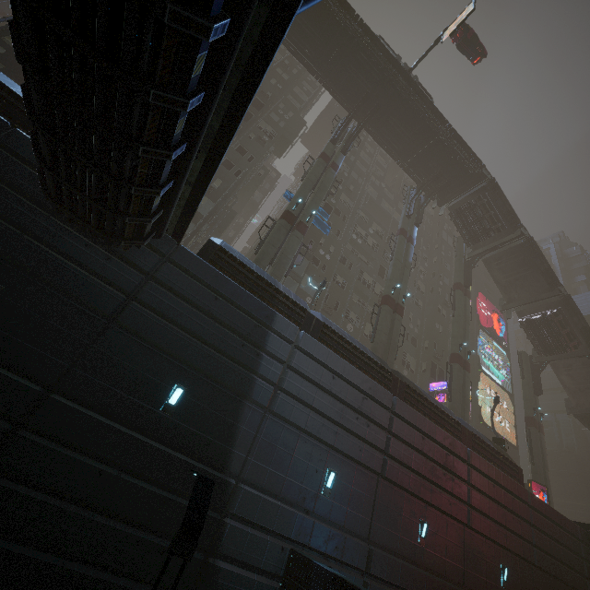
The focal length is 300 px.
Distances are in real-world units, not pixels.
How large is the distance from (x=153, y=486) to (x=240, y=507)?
8.88ft

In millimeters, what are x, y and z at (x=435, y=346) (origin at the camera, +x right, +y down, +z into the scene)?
(16739, 6092, 35125)

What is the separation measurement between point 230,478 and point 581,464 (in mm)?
65544

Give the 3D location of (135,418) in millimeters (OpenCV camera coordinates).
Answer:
(-4659, 3585, 8594)

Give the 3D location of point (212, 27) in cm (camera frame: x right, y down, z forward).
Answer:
(-124, -401, 442)

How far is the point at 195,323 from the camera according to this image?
10.3 m

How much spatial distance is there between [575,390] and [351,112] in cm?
3894

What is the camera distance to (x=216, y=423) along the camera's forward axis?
384 inches

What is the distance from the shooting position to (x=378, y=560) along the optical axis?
1095 cm

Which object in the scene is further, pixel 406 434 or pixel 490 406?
pixel 490 406

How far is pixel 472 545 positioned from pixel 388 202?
1562 inches

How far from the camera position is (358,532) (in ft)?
36.6

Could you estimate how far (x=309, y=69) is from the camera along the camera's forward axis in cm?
2881

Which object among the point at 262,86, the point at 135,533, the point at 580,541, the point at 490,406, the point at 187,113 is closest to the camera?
the point at 187,113

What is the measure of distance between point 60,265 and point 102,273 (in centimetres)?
107

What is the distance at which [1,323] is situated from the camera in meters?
7.74

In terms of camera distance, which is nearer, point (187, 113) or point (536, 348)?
point (187, 113)

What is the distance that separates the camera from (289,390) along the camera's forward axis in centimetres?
1139

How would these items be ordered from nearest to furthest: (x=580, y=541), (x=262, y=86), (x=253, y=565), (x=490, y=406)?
(x=253, y=565)
(x=580, y=541)
(x=262, y=86)
(x=490, y=406)

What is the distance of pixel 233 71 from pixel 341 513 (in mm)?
14050

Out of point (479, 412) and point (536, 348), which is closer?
point (536, 348)

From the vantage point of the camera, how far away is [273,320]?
39.8 ft

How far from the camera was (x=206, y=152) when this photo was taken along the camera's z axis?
25.7ft
